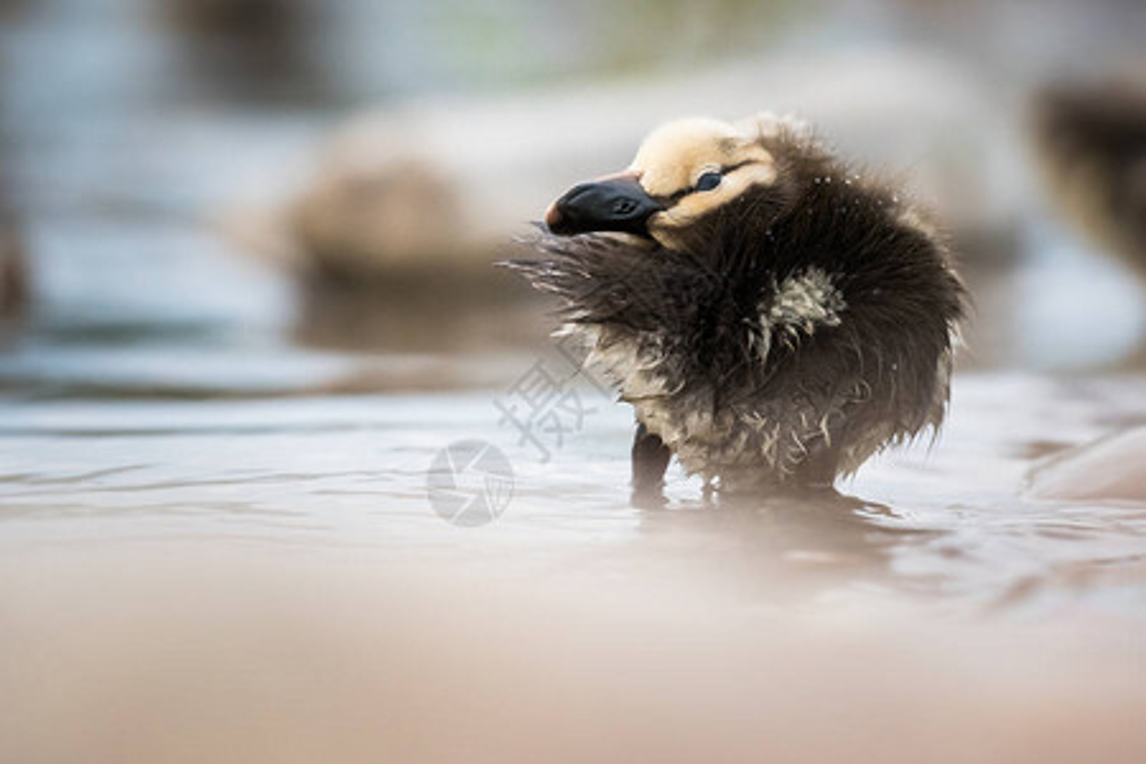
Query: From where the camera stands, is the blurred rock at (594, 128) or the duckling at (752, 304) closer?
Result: The duckling.
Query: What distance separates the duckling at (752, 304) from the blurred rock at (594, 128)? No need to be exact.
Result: 33 inches.
